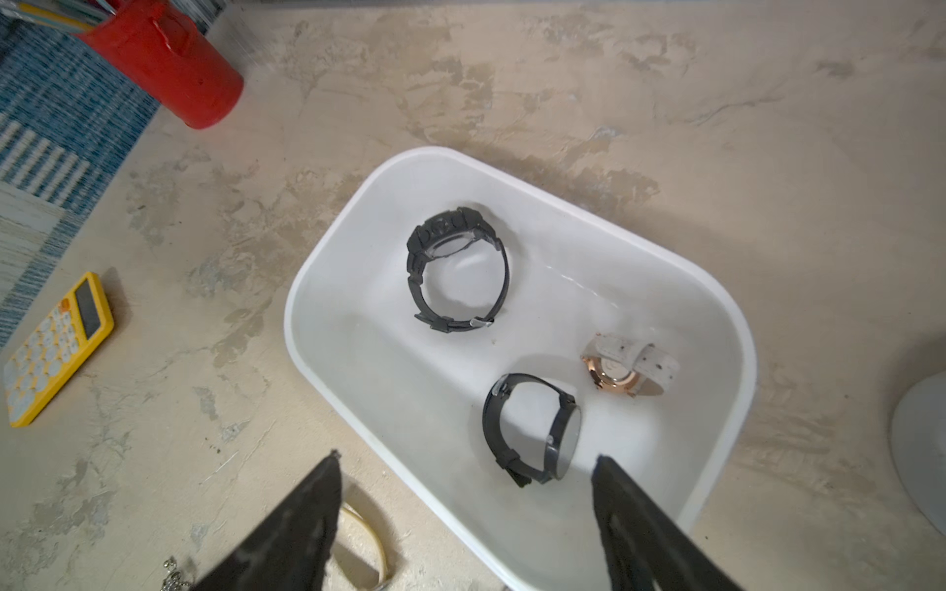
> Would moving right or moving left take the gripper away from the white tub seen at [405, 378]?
Right
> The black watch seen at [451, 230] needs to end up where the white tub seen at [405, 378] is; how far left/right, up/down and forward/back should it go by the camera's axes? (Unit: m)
0.036 m left, 0.101 m down, 0.023 m forward
